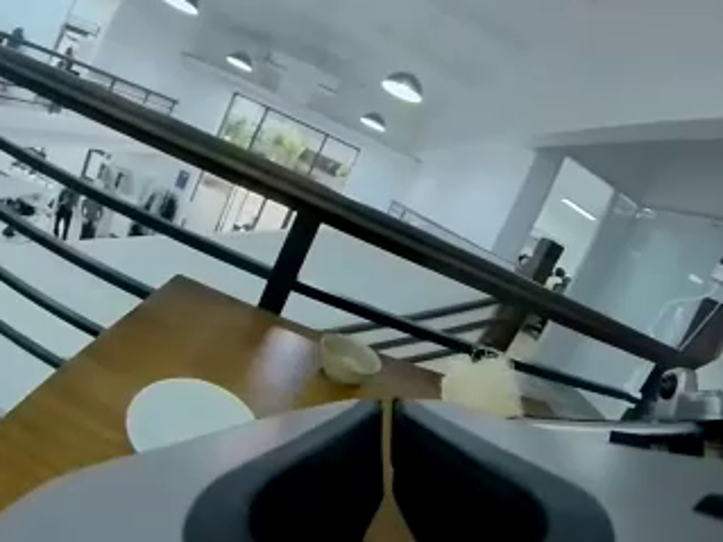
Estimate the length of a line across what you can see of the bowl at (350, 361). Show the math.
Actual size ≈ 11.2 cm
Edge pixels: (320, 359), (379, 359)
Size in pixels = 379 - 320 = 59 px
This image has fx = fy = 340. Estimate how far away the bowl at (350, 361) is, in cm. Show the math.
Depth = focal length · actual size / size in pixels = 340 · 11.2 / 59 = 64.5 cm
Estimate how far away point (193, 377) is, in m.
0.425
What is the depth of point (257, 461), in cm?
6.6
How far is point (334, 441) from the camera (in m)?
0.080
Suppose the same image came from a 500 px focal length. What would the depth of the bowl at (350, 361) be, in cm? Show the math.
Depth = focal length · actual size / size in pixels = 500 · 11.2 / 59 = 94.9 cm
